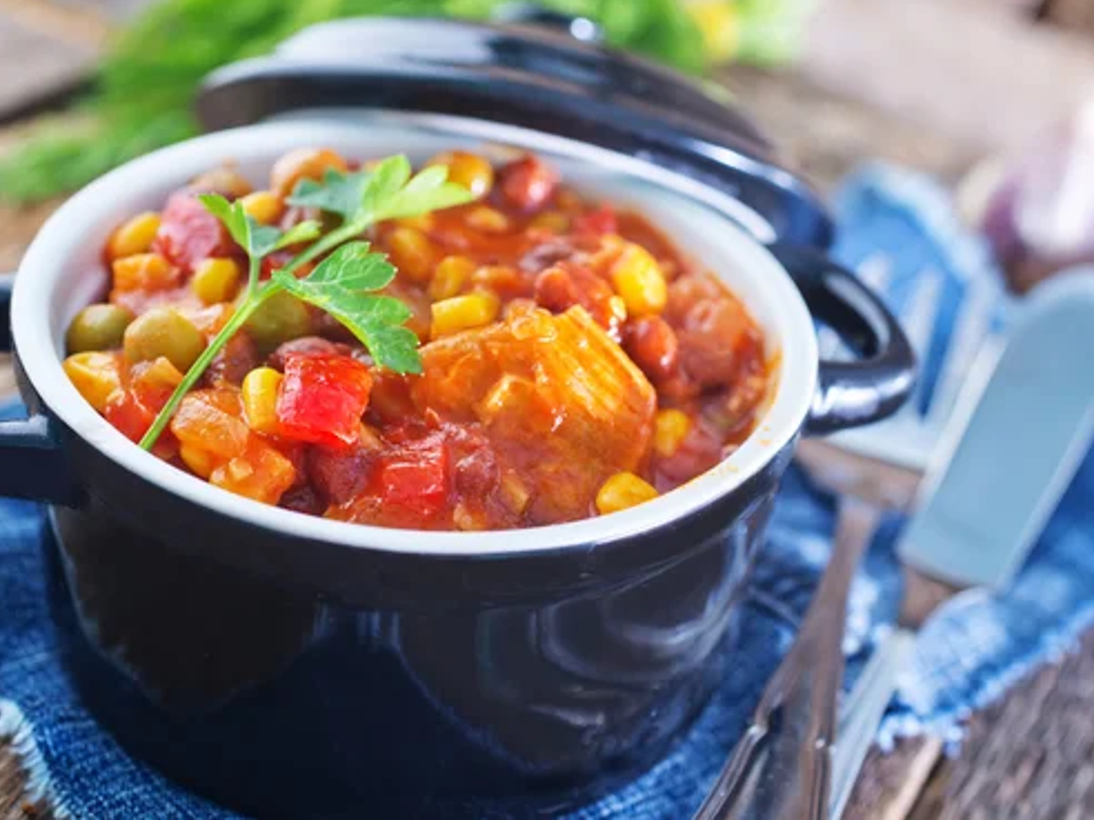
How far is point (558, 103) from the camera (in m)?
0.34
